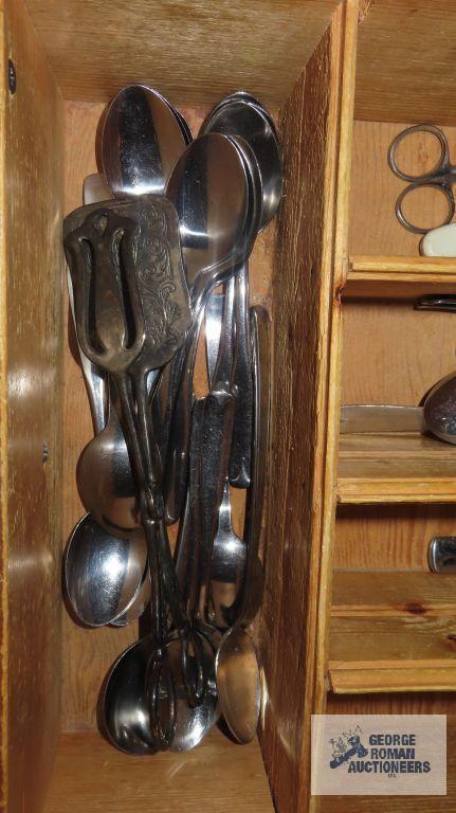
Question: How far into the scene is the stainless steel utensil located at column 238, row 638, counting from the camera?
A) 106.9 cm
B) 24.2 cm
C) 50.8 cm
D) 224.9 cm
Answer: C)

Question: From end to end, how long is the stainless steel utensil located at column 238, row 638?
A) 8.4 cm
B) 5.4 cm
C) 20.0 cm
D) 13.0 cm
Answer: C)

